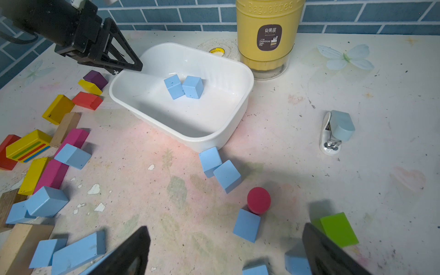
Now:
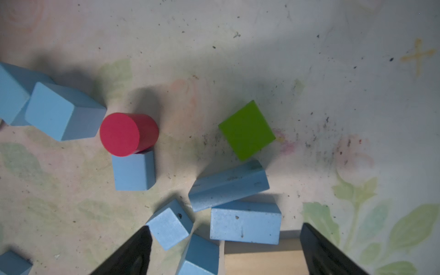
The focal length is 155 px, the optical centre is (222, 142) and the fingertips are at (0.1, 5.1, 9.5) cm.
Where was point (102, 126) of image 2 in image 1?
[251, 191]
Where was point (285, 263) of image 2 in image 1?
out of view
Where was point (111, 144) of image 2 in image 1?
[252, 203]
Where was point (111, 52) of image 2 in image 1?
[255, 158]
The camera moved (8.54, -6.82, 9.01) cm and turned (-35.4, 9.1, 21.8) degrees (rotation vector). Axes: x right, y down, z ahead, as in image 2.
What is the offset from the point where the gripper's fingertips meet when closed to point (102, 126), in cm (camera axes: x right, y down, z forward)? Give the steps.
Same point in image 1: (251, 191)
Lens distortion: small
Without the rotation = (251, 191) rotated by (35.4, -9.1, -21.8) degrees = (224, 84)
Disparity in x = 224 - 102 = 122 px
Pixels from centre = 224 - 222 = 2 px
Depth = (focal length · move right - pixels from centre · move ahead) / disparity = (155 · 8.54 - 2 · 9.01) / 122 = (1323.7 - 18.02) / 122 = 1305.68 / 122 = 10.7 cm
Right of the camera = (x - centre x) · depth / focal length = (102 - 222) · 10.7 / 155 = -8.3 cm
Down from the camera = (y - centre y) · depth / focal length = (126 - 142) · 10.7 / 155 = -1.1 cm
From the fingertips = (right, down, depth) - fingertips = (-8.3, -1.1, 10.7) - (0.1, 5.1, 9.5) = (-8.4, -6.2, 1.2) cm
Between the fingers? no
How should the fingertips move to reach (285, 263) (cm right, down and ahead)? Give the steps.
Same point in image 1: out of view, so can't triangulate
Depth ≈ 13.9 cm
Right of the camera ≈ 5.7 cm
Down from the camera ≈ 10.1 cm
From the fingertips = (right, down, depth) - fingertips = (5.7, 10.1, 13.9) - (0.1, 5.1, 9.5) = (5.6, 5.0, 4.4) cm
Between the fingers? no
